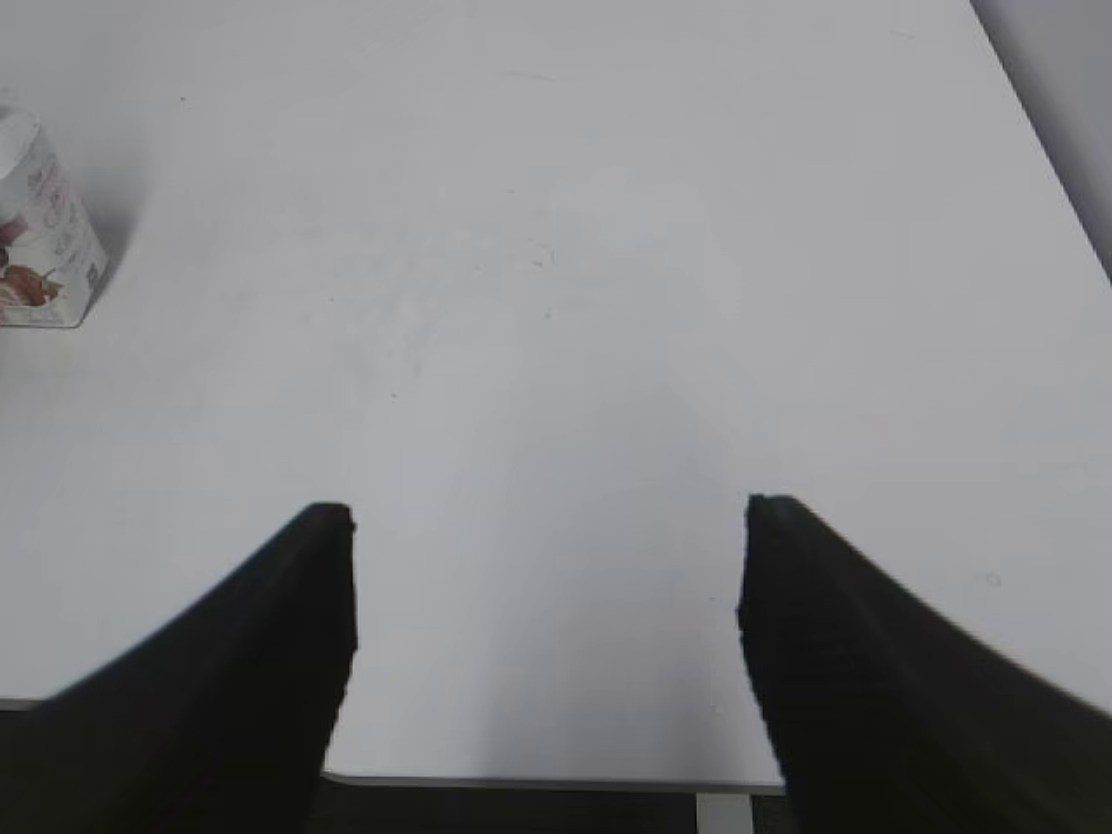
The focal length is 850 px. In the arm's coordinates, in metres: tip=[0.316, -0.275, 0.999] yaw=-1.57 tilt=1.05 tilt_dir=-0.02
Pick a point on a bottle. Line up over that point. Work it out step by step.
Bottle: pixel (37, 242)
Where the gripper would land: below the picture
Error right in the picture: about -0.230 m
Error up in the picture: about 0.247 m
Picture right, in the arm's axes = (cos(yaw), sin(yaw)) = (cos(-1.57), sin(-1.57)) = (0.001, -1.000)
Picture up, in the arm's axes = (-sin(yaw), cos(yaw)) = (1.000, 0.001)
Move = error right * picture right + error up * picture up = -0.230 * (0.001, -1.000) + 0.247 * (1.000, 0.001) = (0.247, 0.230) m
New position = tip + move = (0.316, -0.275) + (0.247, 0.230) = (0.563, -0.045) m
Length of the move = sqrt(0.247^2 + 0.230^2) = 0.338 m
Lined up before the move (within 0.02 m)? 0.338 >= 0.02, so no
